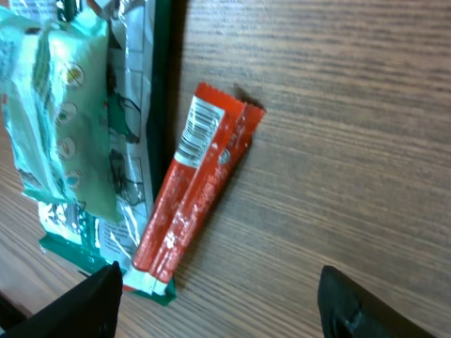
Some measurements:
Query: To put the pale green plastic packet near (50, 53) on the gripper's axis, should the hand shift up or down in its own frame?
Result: up
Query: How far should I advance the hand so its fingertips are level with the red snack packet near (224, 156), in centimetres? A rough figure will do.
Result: about 6 cm
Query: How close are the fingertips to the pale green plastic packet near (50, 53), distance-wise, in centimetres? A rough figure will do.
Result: about 13 cm
